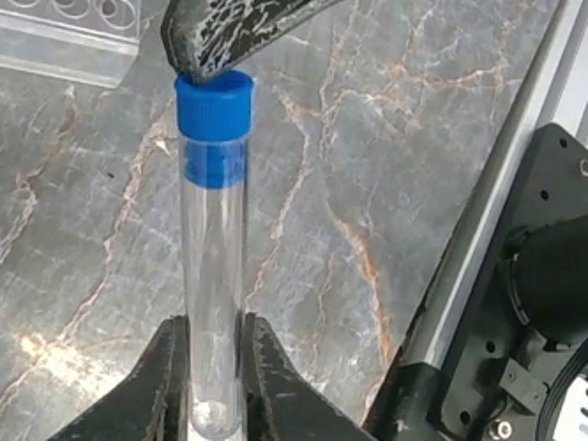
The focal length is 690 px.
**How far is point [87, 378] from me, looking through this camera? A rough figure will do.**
27 cm.

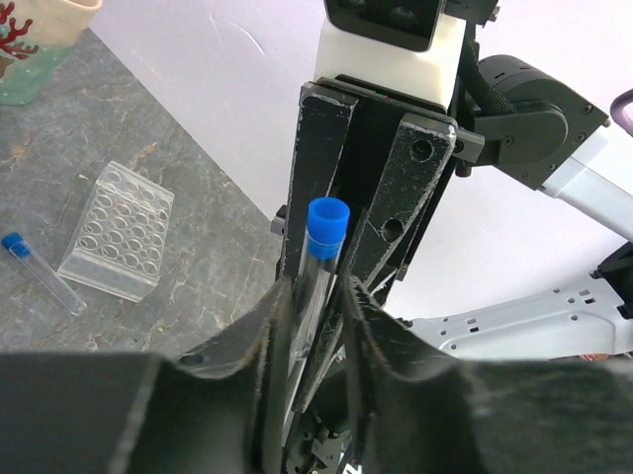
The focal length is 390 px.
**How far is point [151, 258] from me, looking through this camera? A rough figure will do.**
37 cm.

